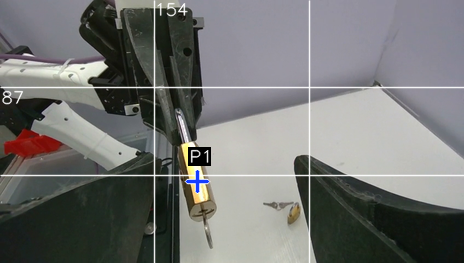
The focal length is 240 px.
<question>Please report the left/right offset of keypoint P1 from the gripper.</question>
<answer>17mm left</answer>
